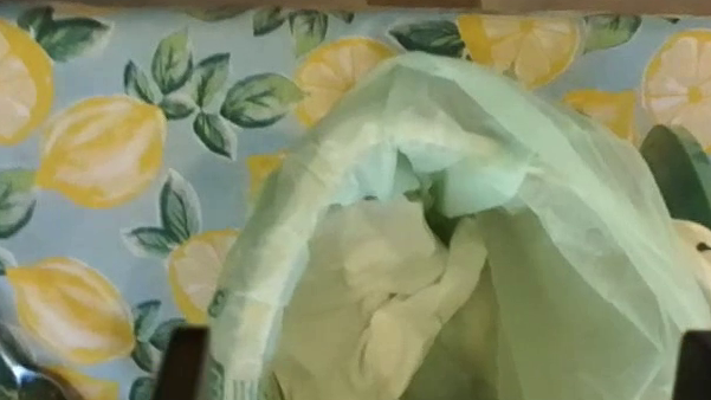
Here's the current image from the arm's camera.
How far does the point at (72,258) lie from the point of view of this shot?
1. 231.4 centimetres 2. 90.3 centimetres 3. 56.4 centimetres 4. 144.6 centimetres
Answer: 3
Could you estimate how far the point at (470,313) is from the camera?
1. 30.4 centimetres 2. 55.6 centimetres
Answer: 2
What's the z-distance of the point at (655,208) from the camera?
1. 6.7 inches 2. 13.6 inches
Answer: 2
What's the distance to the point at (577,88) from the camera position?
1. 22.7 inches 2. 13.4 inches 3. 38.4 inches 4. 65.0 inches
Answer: 1
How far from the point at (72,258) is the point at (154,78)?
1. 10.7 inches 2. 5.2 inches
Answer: 2
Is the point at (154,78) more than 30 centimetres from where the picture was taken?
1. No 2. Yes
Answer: 2
